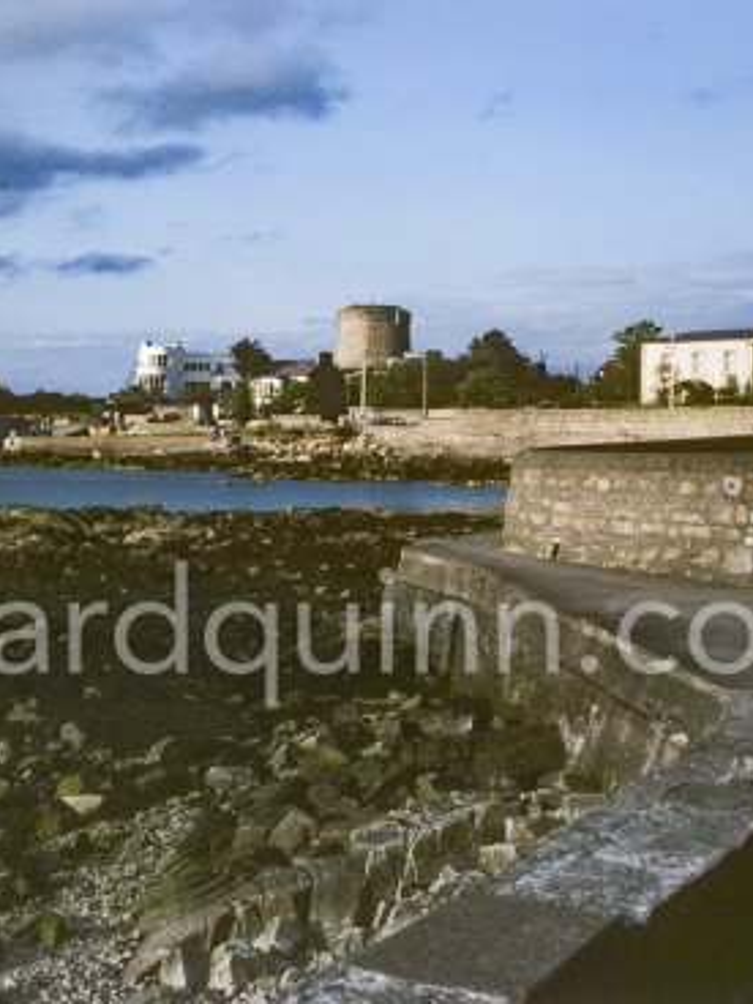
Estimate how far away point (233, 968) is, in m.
6.863
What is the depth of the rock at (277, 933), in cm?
714.6
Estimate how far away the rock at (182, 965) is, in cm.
693.0
